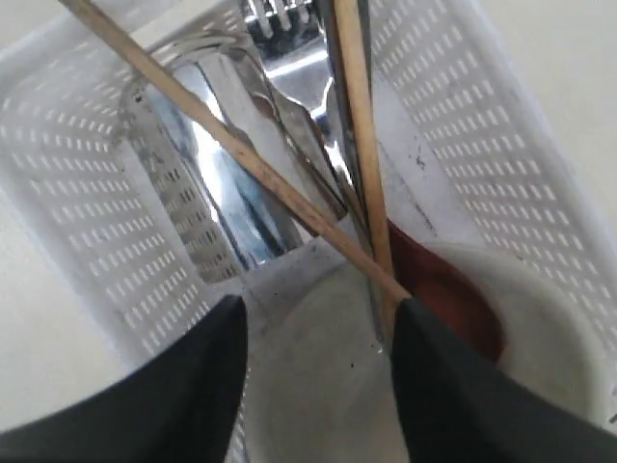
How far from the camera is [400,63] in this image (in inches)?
7.88

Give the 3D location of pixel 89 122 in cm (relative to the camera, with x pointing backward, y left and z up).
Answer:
(-18.2, 8.3, 3.4)

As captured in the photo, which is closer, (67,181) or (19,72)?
(19,72)

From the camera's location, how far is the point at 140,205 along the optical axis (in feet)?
0.688

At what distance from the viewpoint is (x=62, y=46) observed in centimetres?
12.8

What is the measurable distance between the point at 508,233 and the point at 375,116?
0.265 feet

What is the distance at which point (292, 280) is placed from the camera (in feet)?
0.730

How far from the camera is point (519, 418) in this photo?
0.067 m

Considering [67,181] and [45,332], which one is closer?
[67,181]

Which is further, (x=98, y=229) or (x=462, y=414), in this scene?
(x=98, y=229)

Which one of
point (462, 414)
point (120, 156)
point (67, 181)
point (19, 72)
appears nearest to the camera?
point (462, 414)

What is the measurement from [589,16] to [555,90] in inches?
1.56

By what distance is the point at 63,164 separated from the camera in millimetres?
163

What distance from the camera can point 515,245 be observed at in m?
0.206

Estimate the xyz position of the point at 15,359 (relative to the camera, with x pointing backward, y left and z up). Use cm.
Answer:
(-22.5, 13.7, -6.9)

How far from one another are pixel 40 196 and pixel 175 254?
81 millimetres

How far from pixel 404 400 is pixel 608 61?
0.721ft

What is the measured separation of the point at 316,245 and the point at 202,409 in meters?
0.147

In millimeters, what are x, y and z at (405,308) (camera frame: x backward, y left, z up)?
(-110, -23, -22)

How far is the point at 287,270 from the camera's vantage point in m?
0.222

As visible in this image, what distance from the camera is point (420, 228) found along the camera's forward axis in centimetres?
23.6

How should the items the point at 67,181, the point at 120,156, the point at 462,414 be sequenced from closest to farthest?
the point at 462,414
the point at 67,181
the point at 120,156
